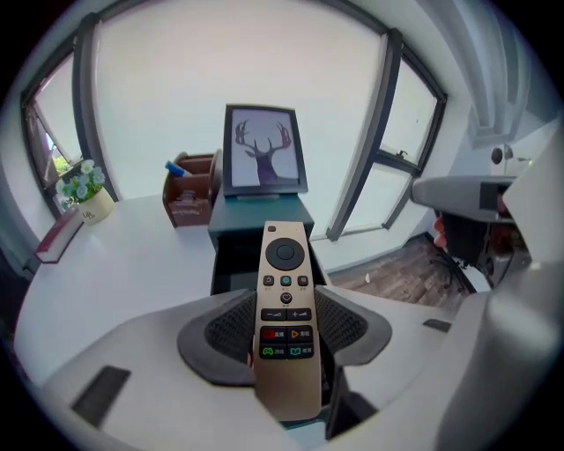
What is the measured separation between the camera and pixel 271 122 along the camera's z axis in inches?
9.08

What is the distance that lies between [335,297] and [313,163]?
2.751ft

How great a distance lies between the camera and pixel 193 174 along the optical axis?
24.9cm

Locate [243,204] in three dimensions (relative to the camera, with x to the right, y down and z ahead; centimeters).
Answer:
(-6.2, -3.1, 20.2)

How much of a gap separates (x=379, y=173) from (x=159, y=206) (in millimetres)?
1344

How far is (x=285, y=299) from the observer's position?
0.091m

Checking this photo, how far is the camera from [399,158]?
32.41 inches

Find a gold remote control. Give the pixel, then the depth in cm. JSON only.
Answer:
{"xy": [284, 316], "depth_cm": 8.2}

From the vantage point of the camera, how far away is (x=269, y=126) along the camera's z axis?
0.229m

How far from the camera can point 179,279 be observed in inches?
6.35

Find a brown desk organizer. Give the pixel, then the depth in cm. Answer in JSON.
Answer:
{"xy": [189, 189], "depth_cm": 22.5}

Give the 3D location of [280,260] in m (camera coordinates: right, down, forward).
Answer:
(-0.002, 0.029, 0.107)

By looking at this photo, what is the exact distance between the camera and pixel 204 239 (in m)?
0.227

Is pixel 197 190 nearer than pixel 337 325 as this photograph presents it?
No

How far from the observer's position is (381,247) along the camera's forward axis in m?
1.224

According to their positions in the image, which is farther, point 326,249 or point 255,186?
point 326,249

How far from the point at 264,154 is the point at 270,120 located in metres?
0.086

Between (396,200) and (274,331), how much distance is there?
1786 mm

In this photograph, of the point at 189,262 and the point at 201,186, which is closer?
the point at 189,262
